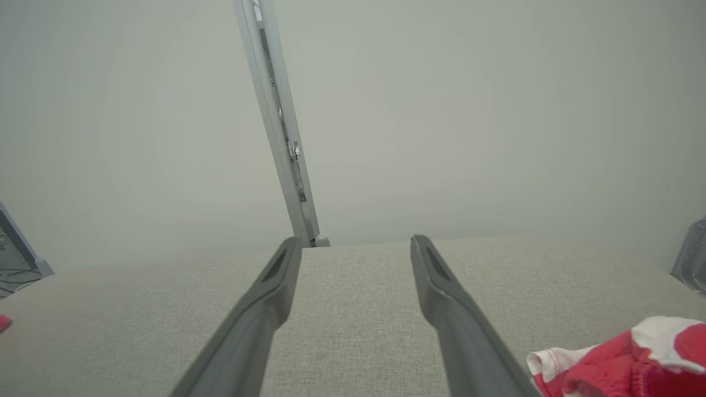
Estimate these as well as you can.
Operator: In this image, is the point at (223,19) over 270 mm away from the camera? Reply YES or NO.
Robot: YES
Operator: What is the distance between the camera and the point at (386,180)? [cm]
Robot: roughly 66.8 cm
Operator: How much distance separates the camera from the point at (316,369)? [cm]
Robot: roughly 23.7 cm
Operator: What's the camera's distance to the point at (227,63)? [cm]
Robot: roughly 58.4 cm
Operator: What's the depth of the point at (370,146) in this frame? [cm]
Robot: roughly 63.6 cm
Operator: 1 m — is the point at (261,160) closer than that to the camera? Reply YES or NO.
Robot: YES
